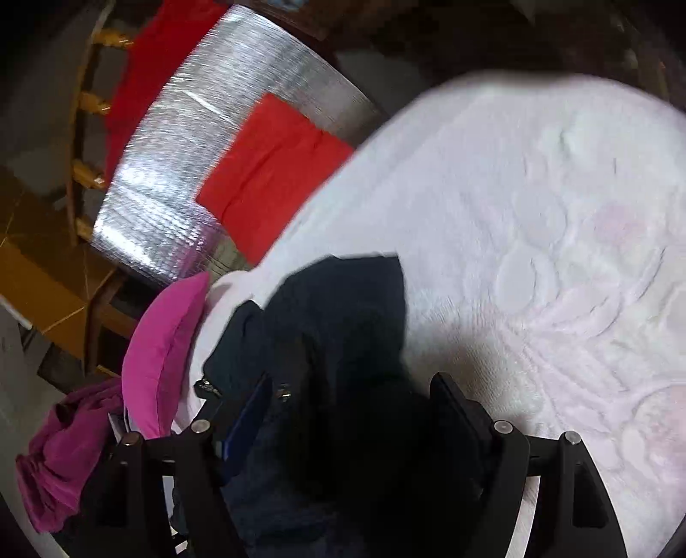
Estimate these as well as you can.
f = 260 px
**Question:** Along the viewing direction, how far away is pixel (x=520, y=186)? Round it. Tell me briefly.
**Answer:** Close to 17 cm.

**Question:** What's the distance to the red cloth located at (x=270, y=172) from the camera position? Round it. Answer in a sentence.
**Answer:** I'd say 60 cm.

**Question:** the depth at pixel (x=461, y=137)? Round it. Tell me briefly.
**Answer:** Around 25 cm.

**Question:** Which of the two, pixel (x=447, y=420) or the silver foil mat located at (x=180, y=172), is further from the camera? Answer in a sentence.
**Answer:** The silver foil mat located at (x=180, y=172) is further.

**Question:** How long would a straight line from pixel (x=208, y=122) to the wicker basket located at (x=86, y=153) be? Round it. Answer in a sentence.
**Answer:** I can't spot any wicker basket.

